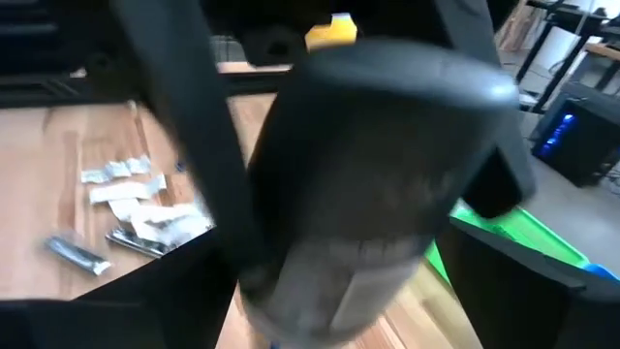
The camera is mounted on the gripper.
Operator: What lateral offset separates the small silvery metal clip @ [76, 255] from the gripper's fingertips, in cm?
Robot: left 24.4 centimeters
Operator: Please report the distance between the lens and the small silvery metal clip @ [76, 255]. Measure in cm.
Robot: 30.2 centimeters
Operator: wrist camera: gripper needs up or down to point at the small silvery metal clip @ [76, 255]?
Robot: down
